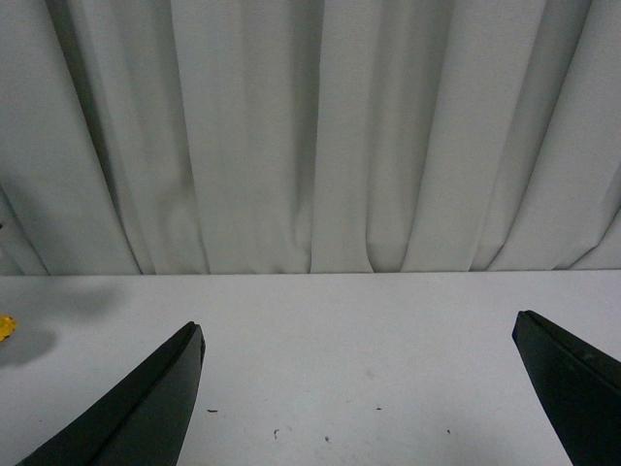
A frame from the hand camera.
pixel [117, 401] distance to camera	7 centimeters
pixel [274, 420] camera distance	36 centimeters
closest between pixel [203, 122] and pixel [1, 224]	pixel [203, 122]
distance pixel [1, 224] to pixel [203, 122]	31 centimeters
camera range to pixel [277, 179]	46 centimeters
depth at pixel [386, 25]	37 centimeters
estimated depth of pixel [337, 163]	44 centimeters
